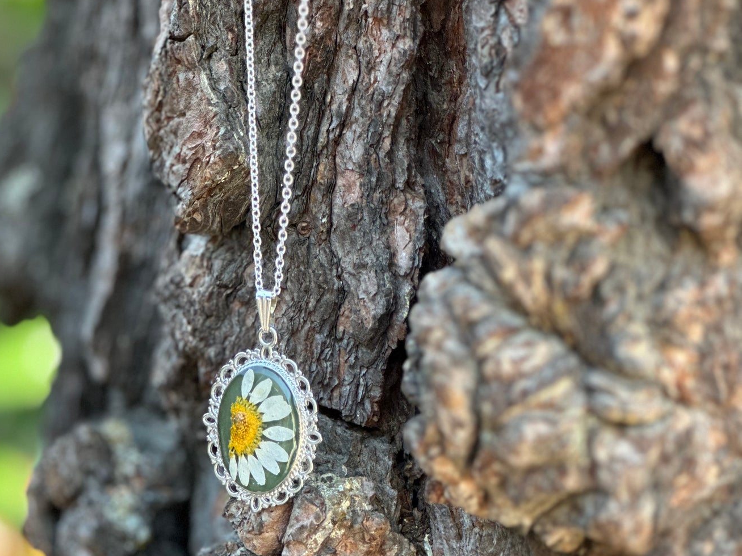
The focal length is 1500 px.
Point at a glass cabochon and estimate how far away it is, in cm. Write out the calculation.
Position in the image: (259, 429)
Opposite edges: (256, 362), (260, 492)
Span in the image = sqrt((260 - 256)^2 + (492 - 362)^2) = 130 px
Actual span: about 2.5 cm
Distance from the camera = focal length * actual span / span in the image = 1500 * 2.5 / 130 = 28.8 cm
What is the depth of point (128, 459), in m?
0.37
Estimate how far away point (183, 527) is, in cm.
37.0
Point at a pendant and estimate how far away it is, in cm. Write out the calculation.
Position in the image: (261, 424)
Opposite edges: (263, 325), (263, 507)
Span in the image = 507 - 325 = 182 px
Actual span: about 3.5 cm
Distance from the camera = focal length * actual span / span in the image = 1500 * 3.5 / 182 = 28.8 cm
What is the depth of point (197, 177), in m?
0.30
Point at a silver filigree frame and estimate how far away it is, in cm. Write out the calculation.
Position in the image: (305, 426)
Opposite edges: (263, 345), (269, 507)
Span in the image = sqrt((269 - 263)^2 + (507 - 345)^2) = 162 px
Actual span: about 3.1 cm
Distance from the camera = focal length * actual span / span in the image = 1500 * 3.1 / 162 = 28.7 cm
